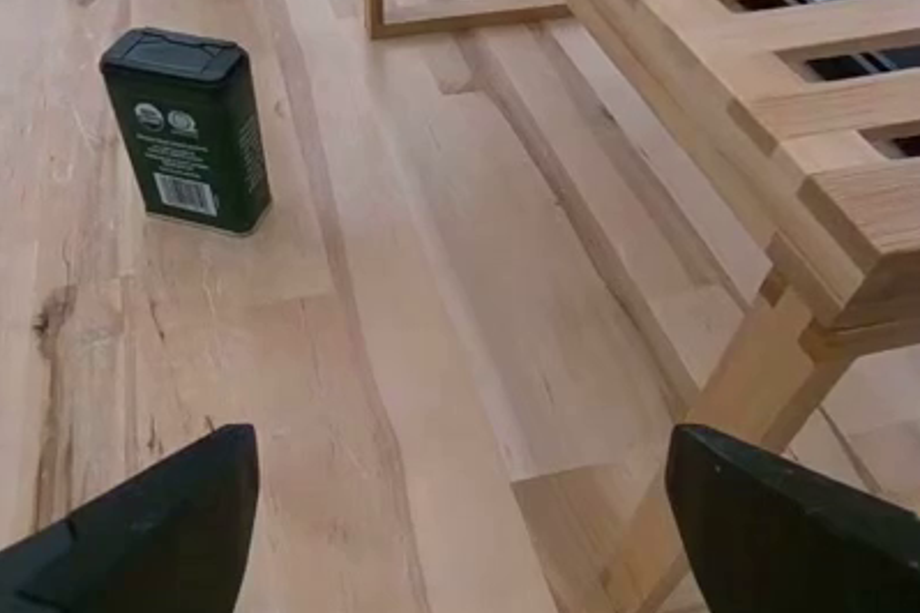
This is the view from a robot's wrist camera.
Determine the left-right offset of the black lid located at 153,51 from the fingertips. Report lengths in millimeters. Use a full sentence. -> Lining my fingers up with the black lid located at 153,51 takes a sideways move of 115 millimeters to the left.
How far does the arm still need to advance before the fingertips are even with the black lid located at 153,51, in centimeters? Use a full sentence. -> Along the gripper's pointing direction, the black lid located at 153,51 lies ahead of the fingertips by 24.6 centimeters.
